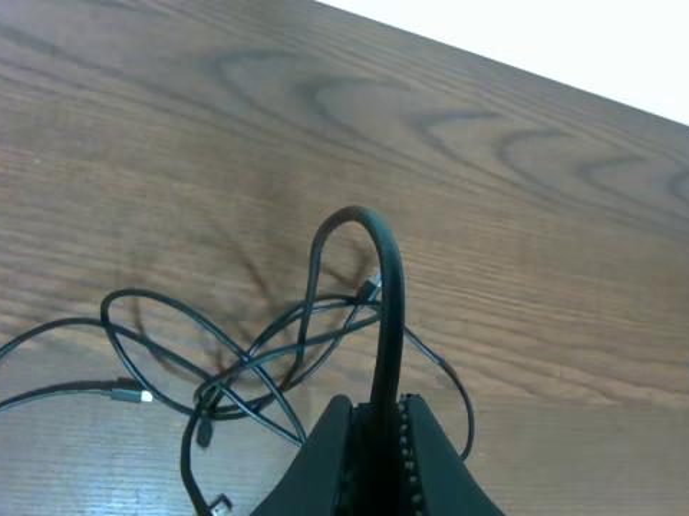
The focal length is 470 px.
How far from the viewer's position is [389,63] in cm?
46.3

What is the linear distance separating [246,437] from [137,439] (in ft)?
0.248

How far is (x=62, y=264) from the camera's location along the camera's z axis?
13.95 inches

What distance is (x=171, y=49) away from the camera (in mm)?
409

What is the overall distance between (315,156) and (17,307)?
0.825 feet

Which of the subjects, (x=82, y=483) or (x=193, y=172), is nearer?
(x=82, y=483)

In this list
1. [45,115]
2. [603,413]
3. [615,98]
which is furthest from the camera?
[615,98]

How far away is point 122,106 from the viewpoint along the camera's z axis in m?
0.389

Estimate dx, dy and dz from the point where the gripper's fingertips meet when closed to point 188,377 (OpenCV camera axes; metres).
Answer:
(-0.122, 0.056, 0.264)

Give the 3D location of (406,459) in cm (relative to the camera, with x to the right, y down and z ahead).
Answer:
(1.0, 3.3, 7.6)

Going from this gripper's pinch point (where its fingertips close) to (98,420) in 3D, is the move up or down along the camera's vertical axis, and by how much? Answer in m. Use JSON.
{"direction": "down", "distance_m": 0.081}

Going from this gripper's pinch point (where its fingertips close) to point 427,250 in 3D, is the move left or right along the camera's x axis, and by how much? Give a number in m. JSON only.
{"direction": "right", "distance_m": 0.071}

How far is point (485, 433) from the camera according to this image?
40.8cm

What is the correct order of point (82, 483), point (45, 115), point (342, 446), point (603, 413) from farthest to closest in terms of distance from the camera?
point (603, 413)
point (45, 115)
point (82, 483)
point (342, 446)

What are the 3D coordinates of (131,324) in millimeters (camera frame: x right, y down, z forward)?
(-157, 50, 357)

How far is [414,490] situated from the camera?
0.066 meters

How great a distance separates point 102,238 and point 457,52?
0.385 meters

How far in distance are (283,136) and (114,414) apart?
0.843ft

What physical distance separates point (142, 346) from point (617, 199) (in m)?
0.499

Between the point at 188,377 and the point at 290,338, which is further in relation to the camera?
the point at 290,338

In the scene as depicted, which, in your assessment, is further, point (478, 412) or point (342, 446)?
point (478, 412)

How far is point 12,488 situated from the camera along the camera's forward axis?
319 millimetres

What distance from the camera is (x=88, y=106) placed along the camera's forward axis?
38.3 cm

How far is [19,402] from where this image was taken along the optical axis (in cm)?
33.0

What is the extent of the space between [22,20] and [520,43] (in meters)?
0.447

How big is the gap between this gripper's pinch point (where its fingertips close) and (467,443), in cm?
34.8

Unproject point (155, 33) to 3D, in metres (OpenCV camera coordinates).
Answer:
(-0.160, -0.192, 0.409)
